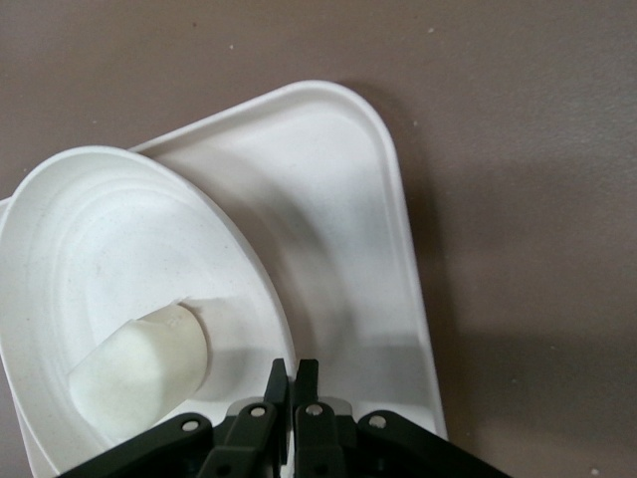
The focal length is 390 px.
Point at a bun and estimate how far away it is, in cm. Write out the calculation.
Location: (140, 369)
Endpoints: (113, 334), (171, 409)
Apparent span = √((171 − 113)² + (409 − 334)²) = 95 px
True span ≈ 4.1 cm
Depth = focal length × true span ÷ apparent span = 390 × 4.1 ÷ 95 = 16.8 cm
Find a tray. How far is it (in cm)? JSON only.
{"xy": [338, 250], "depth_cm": 15.2}
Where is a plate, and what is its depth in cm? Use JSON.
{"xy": [110, 250], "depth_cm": 19.8}
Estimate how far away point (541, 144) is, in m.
0.12
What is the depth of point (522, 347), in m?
0.13
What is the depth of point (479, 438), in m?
0.14
